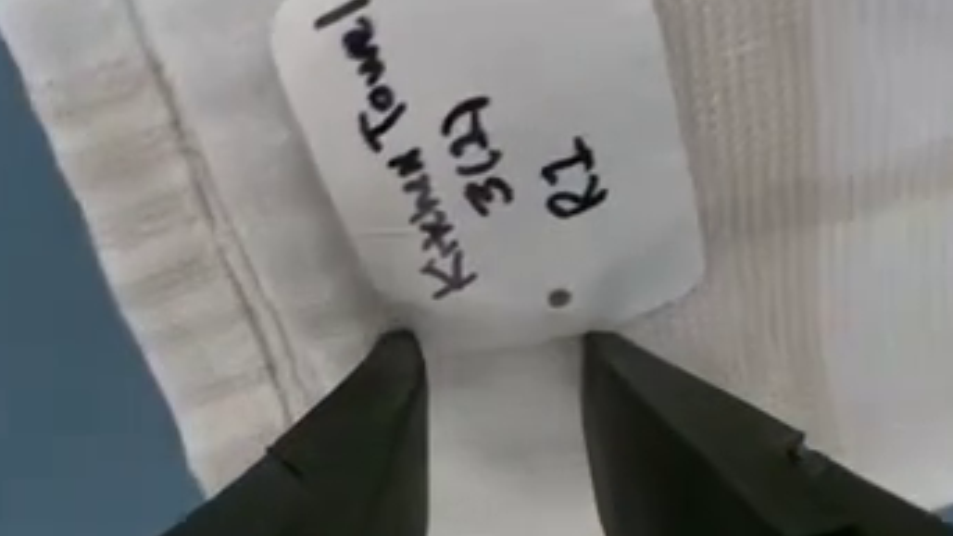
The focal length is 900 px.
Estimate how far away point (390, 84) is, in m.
0.098
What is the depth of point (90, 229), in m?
0.106
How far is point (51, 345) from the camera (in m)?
0.114
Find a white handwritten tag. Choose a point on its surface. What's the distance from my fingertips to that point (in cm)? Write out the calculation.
Where the fingertips would meet: pixel (499, 388), depth: about 11.0 cm
White handwritten tag: pixel (490, 112), depth: about 10.0 cm
Forward = object depth - fingertip depth = 10.0 - 11.0 = -1.0 cm
Right of the fingertips: about -0.2 cm
Down from the fingertips: about -3.2 cm
Distance = sqrt(forward^2 + right^2 + down^2) = sqrt((-1.0)^2 + (-0.2)^2 + (-3.2)^2) = 3.4 cm
